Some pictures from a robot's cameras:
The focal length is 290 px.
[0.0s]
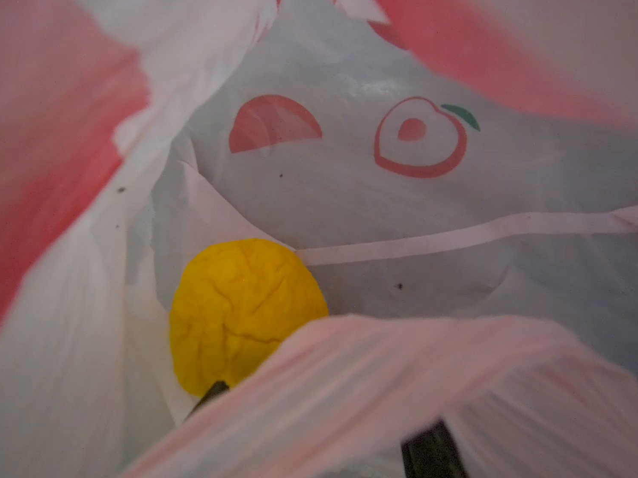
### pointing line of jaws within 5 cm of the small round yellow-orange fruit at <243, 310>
Yes.

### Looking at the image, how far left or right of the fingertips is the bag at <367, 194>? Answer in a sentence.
I'd say 3 cm right.

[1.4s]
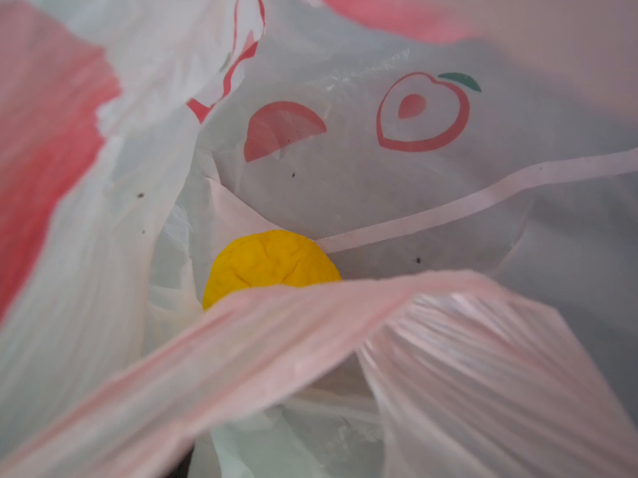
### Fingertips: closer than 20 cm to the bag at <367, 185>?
Yes.

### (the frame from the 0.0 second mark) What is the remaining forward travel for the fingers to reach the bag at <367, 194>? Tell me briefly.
Around 9 cm to go.

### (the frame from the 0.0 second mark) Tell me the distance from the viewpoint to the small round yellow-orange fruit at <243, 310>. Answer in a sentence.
It's 11 cm away.

